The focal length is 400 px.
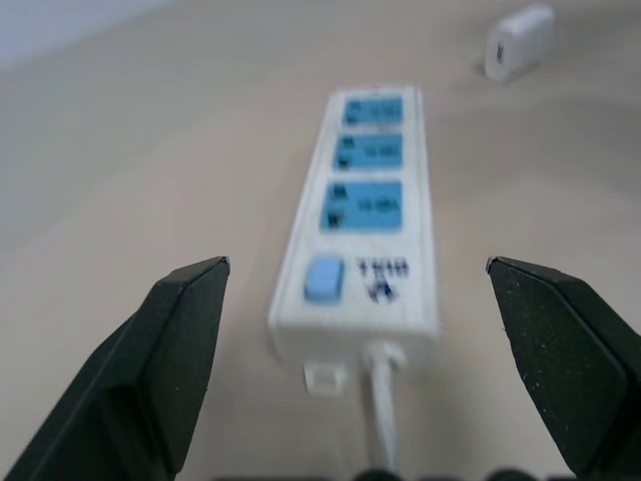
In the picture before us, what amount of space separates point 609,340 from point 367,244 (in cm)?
8.4

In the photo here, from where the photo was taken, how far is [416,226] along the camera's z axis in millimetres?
143

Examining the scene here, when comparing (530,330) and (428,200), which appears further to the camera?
(428,200)

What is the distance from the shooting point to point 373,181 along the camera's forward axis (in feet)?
0.54

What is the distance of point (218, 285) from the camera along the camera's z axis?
99 millimetres

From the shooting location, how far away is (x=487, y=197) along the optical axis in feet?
0.65

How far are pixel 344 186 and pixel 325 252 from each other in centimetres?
3.8

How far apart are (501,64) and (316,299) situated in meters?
0.24

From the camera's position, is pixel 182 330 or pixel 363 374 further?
pixel 363 374

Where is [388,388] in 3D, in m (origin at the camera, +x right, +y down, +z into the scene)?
(0.023, 0.050, 0.133)

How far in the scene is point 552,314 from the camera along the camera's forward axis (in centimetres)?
7.6

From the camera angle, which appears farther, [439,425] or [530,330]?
[439,425]

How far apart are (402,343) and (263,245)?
0.10 metres

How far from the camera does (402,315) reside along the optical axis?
118 millimetres

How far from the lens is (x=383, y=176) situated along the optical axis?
0.548 feet

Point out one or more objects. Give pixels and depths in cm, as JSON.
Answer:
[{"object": "white charger", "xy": [520, 41], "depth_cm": 27.1}]

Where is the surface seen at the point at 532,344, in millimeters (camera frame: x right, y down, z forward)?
(45, 22, 84)

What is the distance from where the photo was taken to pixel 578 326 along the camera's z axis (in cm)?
6.8
